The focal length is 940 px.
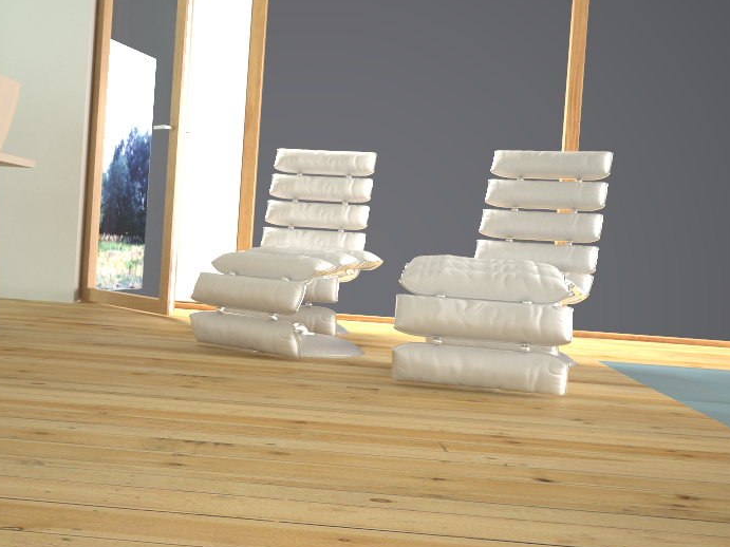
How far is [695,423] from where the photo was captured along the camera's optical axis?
278 centimetres

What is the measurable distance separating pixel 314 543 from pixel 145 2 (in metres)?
4.36

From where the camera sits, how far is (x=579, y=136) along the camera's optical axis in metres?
5.56

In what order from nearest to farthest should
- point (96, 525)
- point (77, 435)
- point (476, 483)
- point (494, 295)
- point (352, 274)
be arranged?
1. point (96, 525)
2. point (476, 483)
3. point (77, 435)
4. point (494, 295)
5. point (352, 274)

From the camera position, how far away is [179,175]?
16.1 ft

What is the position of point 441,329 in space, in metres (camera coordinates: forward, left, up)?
(3.05, -0.24, -0.18)

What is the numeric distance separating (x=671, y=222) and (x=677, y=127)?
0.55 meters

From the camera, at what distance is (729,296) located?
5.59 metres

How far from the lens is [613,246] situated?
5.58m

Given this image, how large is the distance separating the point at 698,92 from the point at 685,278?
1.08 metres

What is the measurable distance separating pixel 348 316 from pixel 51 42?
2.38 meters

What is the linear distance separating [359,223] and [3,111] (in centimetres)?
202

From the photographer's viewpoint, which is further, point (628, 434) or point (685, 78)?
point (685, 78)

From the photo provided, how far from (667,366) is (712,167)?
70.1 inches

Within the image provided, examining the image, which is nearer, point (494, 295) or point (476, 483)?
point (476, 483)

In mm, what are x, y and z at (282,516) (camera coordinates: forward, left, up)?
(1538, 136, -400)

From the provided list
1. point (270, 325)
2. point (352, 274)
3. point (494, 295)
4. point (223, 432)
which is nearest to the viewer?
point (223, 432)

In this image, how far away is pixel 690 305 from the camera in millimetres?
5590

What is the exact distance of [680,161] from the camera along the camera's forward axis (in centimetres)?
557

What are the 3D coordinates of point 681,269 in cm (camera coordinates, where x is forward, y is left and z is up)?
(559, -185, 2)

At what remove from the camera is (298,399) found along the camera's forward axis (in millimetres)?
2682

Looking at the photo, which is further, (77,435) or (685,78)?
(685,78)

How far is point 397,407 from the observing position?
106 inches
